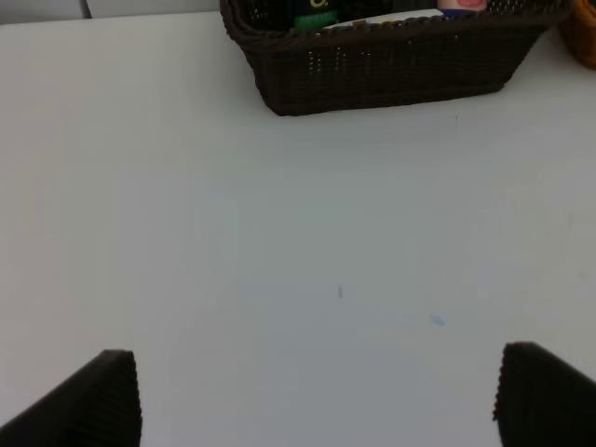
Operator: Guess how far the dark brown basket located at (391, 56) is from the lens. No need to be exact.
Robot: about 19 in
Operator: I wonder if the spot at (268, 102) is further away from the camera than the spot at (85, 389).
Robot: yes
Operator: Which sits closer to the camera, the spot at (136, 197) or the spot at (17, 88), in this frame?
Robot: the spot at (136, 197)
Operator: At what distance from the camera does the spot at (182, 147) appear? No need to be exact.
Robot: about 20 in
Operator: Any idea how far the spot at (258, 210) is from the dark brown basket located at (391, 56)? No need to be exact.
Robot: about 7 in
